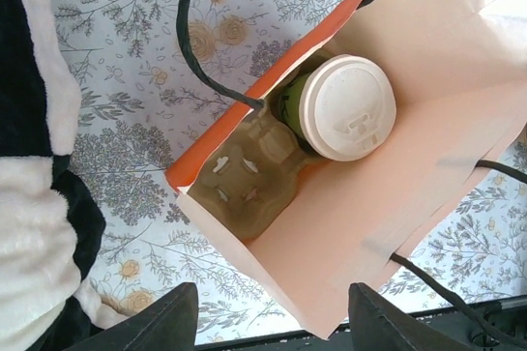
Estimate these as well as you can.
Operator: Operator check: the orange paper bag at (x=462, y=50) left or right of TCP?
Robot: Right.
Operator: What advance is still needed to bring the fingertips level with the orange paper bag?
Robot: About 195 mm.
